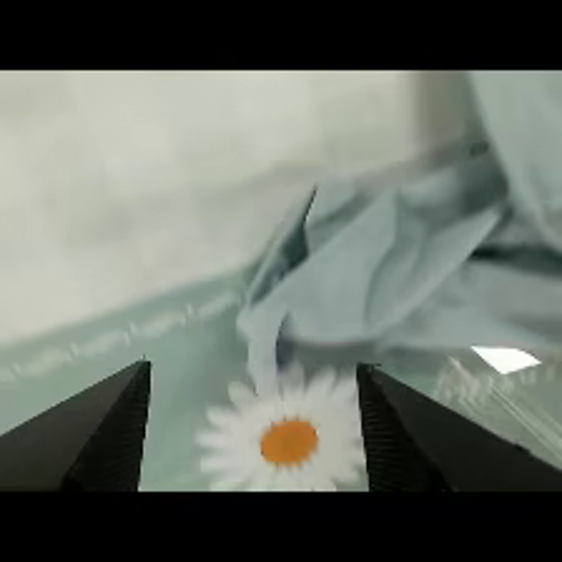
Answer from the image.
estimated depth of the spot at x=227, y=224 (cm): 35
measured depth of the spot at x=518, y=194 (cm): 37
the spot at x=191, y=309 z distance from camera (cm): 36
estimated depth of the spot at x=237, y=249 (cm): 35
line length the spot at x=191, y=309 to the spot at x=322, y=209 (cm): 10
